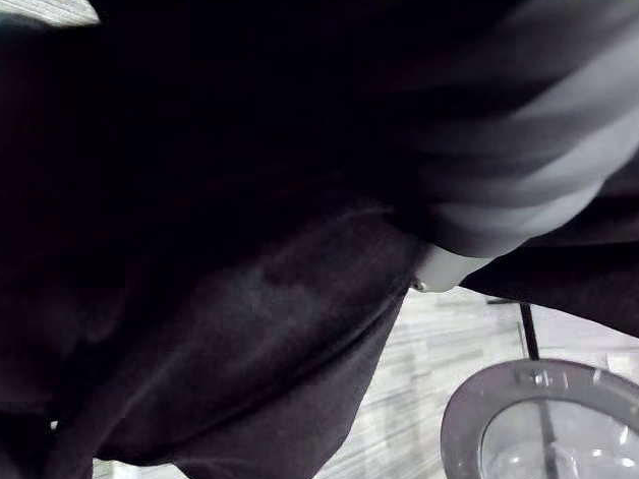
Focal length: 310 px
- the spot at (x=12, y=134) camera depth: 9 centimeters
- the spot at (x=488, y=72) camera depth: 5 centimeters
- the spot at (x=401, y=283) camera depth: 9 centimeters
